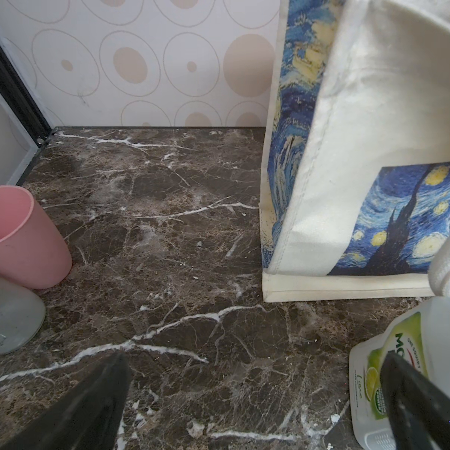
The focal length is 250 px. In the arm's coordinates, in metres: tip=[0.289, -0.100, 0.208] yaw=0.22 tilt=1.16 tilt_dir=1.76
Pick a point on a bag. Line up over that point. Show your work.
Bag: at (390, 192)
Where the gripper would land: (242, 415)
Gap right in the image ~ 0.105 m
Gap up in the image ~ 0.115 m
Image right, in the arm's axes = (cos(yaw), sin(yaw)) = (cos(0.22), sin(0.22)) = (0.976, 0.218)
Image up, in the arm's axes = (-sin(yaw), cos(yaw)) = (-0.218, 0.976)
Move = gap right * image right + gap up * image up = 0.105 * (0.976, 0.218) + 0.115 * (-0.218, 0.976) = (0.077, 0.135) m
New position = tip + move = (0.289, -0.100) + (0.077, 0.135) = (0.366, 0.035) m
Distance to move = sqrt(0.077**2 + 0.135**2) = 0.155 m
Lined up to begin with (within 0.02 m)? 0.155 >= 0.02, so no
